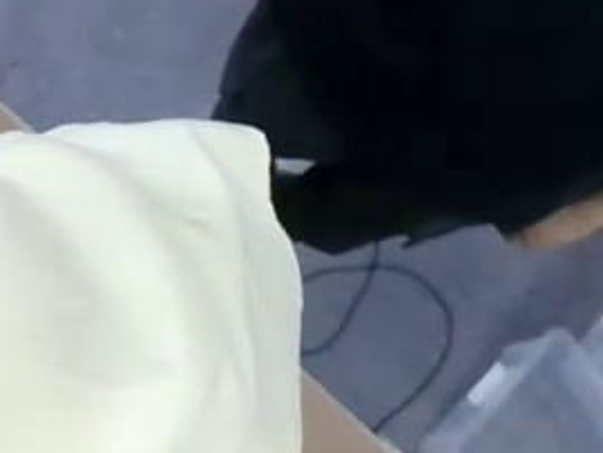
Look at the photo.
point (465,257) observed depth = 1.68 meters.
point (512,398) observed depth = 1.52 meters.
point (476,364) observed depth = 1.65 meters.
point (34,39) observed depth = 1.45 meters.
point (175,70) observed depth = 1.53 meters.
